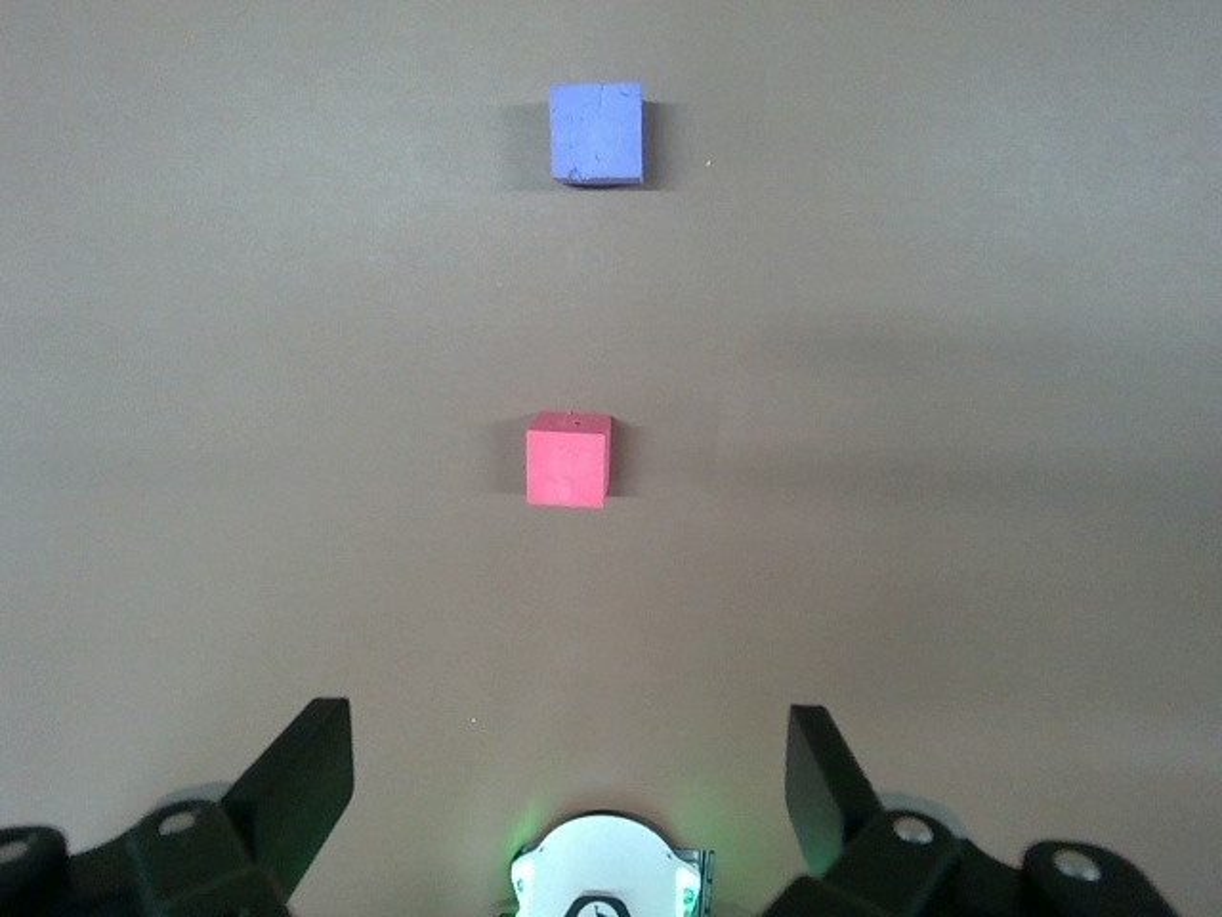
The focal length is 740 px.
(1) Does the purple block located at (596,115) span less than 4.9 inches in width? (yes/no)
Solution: Yes
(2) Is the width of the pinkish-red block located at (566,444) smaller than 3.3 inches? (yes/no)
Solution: Yes
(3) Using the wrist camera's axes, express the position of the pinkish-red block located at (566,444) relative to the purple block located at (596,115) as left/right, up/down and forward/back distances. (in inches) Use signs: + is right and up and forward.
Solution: -1.0, -8.5, 2.7
